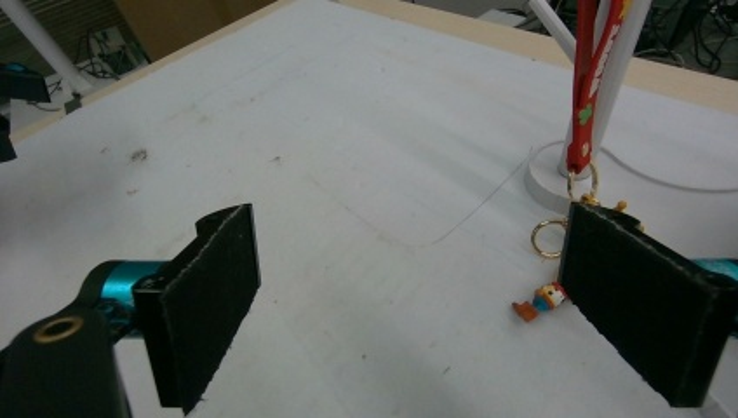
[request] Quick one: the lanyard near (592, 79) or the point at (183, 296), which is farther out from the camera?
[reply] lanyard near (592, 79)
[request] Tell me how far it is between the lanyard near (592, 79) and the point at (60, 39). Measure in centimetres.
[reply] 251.0
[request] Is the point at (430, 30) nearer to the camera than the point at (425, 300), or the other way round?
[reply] point at (425, 300)
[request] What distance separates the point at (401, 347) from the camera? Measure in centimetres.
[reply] 20.4
